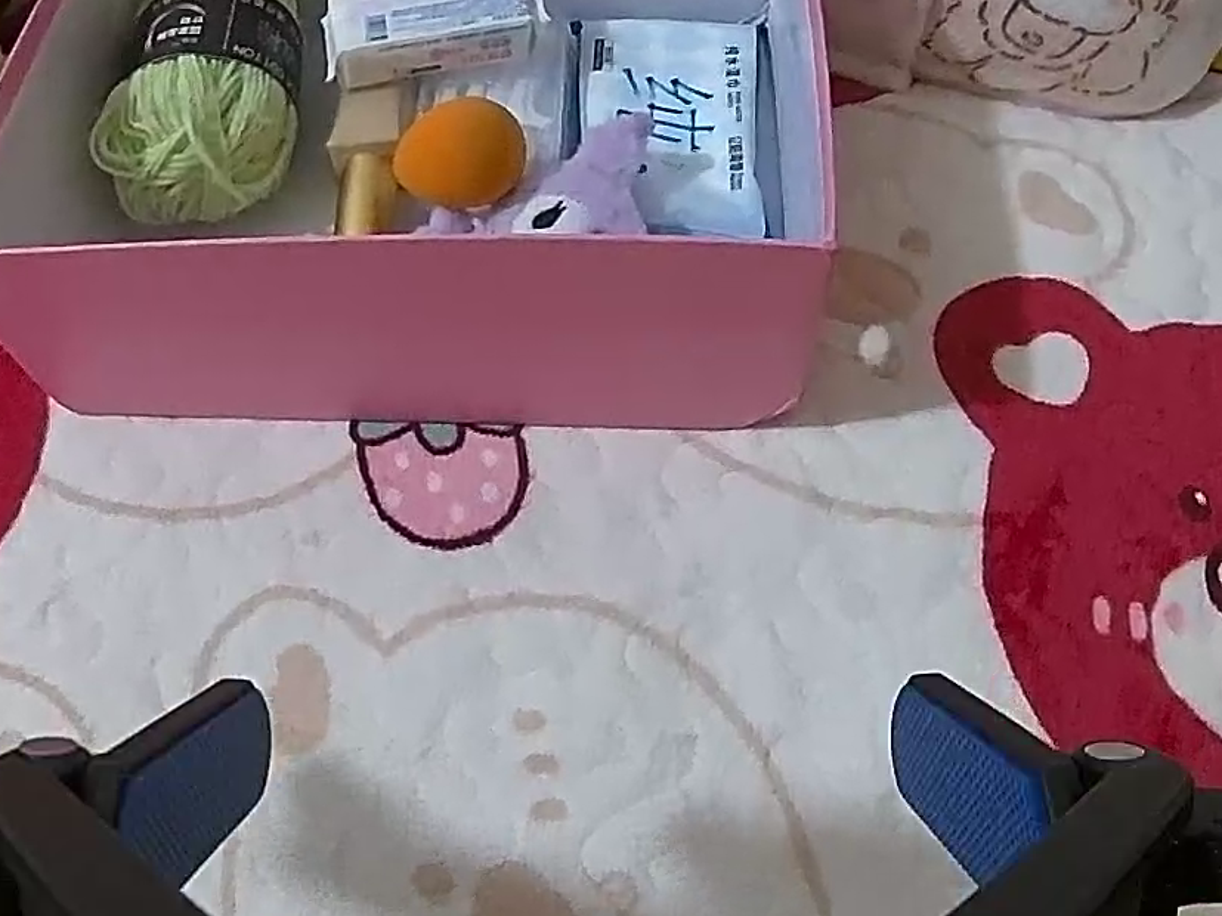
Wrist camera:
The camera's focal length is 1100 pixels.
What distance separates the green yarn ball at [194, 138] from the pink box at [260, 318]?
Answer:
~9.8 cm.
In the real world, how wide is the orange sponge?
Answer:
~4.8 cm.
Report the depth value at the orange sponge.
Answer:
~37.2 cm.
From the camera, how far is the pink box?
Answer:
~33.2 cm.
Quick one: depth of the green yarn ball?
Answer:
~38.0 cm.
